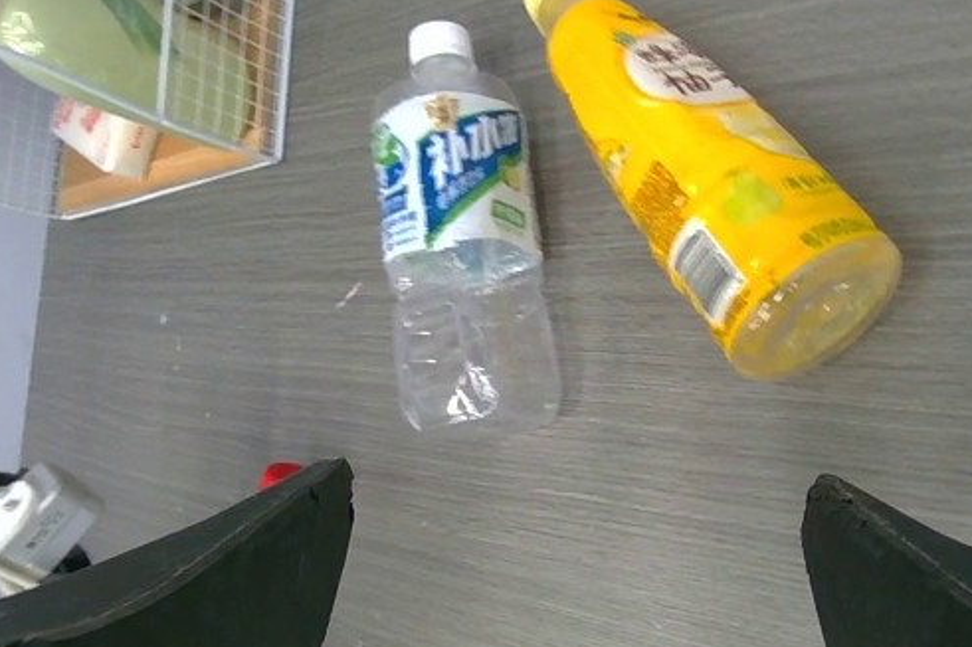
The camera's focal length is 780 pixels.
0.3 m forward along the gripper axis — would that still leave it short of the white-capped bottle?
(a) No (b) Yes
a

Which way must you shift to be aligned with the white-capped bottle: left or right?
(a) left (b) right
a

